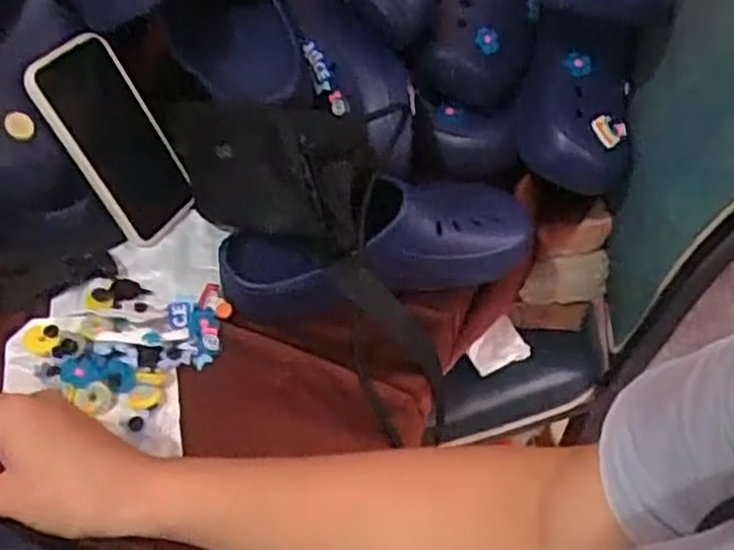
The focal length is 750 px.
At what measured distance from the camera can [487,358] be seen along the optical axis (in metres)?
0.788

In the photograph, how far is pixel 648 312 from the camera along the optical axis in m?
0.724

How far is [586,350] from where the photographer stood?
0.830 m

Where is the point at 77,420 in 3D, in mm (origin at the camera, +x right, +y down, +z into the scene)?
(-156, 78, 407)

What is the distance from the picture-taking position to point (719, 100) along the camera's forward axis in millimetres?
617

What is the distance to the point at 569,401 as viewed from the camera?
0.816m

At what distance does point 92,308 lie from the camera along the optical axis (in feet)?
1.893

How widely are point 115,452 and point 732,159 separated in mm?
507

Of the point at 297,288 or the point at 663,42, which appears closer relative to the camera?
the point at 297,288

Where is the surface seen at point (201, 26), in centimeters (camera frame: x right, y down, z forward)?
(-14.2, -21.3, 63.8)

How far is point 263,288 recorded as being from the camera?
574mm

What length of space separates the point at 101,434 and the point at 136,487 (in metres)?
0.036

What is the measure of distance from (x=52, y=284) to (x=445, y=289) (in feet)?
1.057

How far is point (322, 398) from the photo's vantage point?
1.793 ft

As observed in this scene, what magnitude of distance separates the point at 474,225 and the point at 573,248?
0.200 m

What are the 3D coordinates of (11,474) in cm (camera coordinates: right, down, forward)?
(-18.5, 10.4, 39.4)

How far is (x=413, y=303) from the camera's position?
61.4 cm

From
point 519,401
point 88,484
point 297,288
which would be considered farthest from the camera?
point 519,401

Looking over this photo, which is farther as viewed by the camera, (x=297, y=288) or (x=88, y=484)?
(x=297, y=288)

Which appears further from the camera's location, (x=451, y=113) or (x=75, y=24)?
(x=451, y=113)

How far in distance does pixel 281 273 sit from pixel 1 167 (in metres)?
0.222

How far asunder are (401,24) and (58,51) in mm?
278

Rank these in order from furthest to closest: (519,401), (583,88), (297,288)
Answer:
(519,401) → (583,88) → (297,288)
